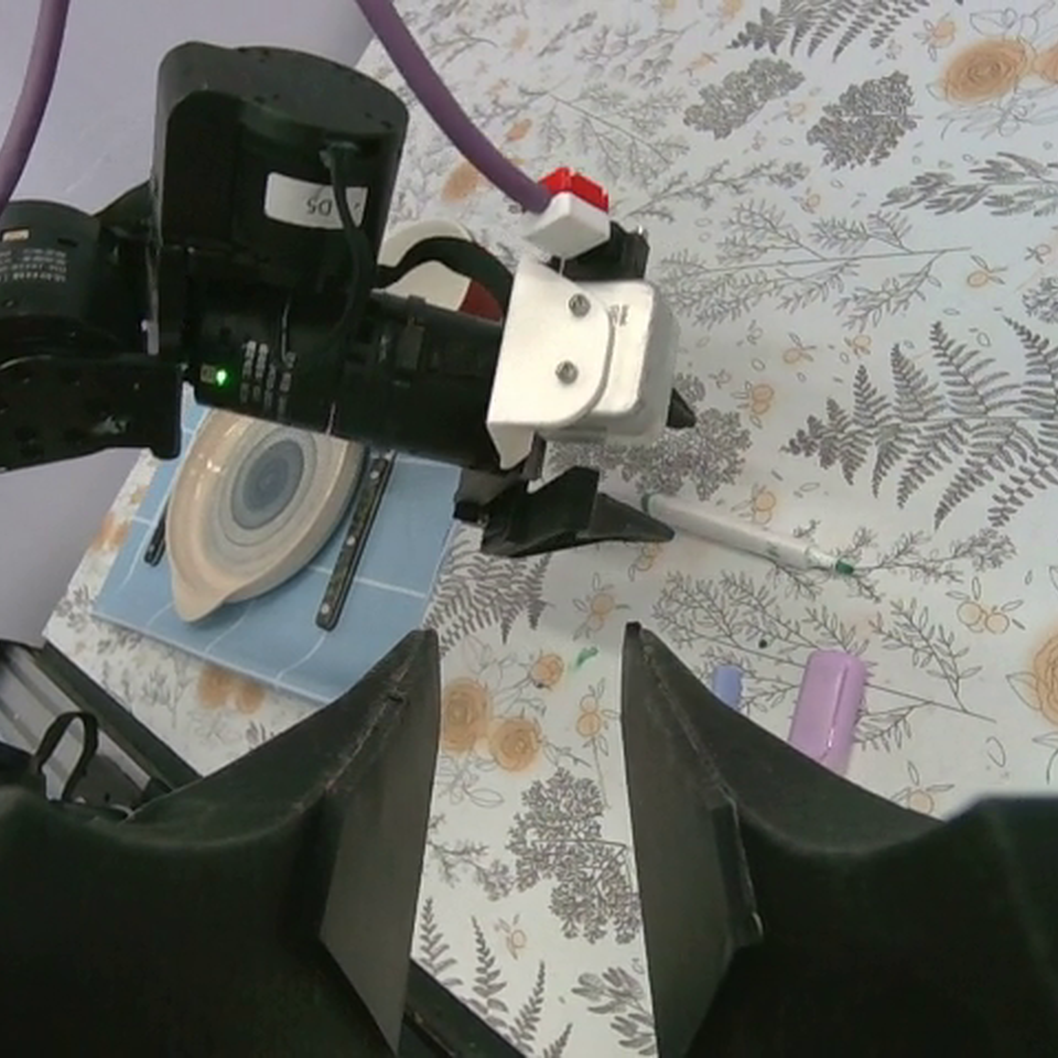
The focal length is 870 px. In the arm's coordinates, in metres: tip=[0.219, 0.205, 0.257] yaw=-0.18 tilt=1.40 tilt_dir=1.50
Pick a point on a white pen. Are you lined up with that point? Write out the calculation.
White pen: at (706, 523)
Spot straight below the gripper: (883, 844)
Offset right in the picture ≈ -0.053 m
Offset up in the picture ≈ 0.151 m
Picture right, in the arm's axes = (cos(yaw), sin(yaw)) = (cos(-0.18), sin(-0.18)) = (0.984, -0.179)
Picture up, in the arm's axes = (-sin(yaw), cos(yaw)) = (0.179, 0.984)
Move = offset right × picture right + offset up × picture up = -0.053 × (0.984, -0.179) + 0.151 × (0.179, 0.984) = (-0.025, 0.158) m
New position = tip + move = (0.219, 0.205) + (-0.025, 0.158) = (0.194, 0.363) m
Length of the move = √((-0.025)² + 0.158²) = 0.160 m
Lined up (within 0.02 m)? 0.160 ≥ 0.02, so no
